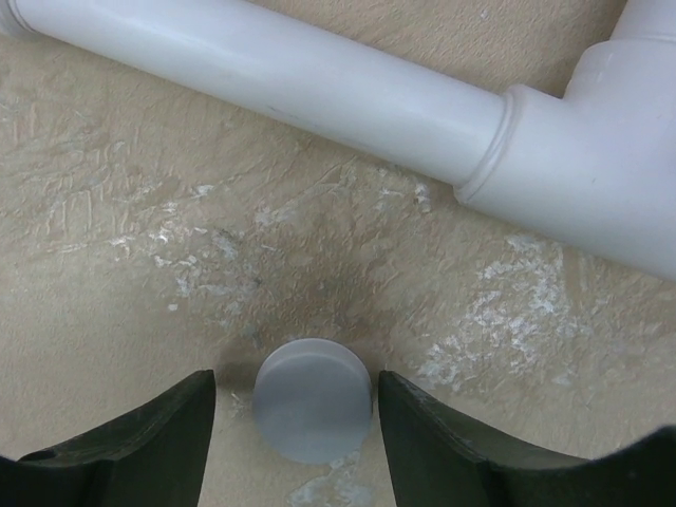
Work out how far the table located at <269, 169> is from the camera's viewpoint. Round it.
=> 14 cm
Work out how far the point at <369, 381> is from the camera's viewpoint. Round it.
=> 15 cm
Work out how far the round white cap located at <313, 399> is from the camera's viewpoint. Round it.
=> 14 cm
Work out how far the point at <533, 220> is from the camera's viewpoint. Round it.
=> 13 cm
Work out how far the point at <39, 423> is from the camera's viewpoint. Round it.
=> 16 cm
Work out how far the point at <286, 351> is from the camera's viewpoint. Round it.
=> 14 cm
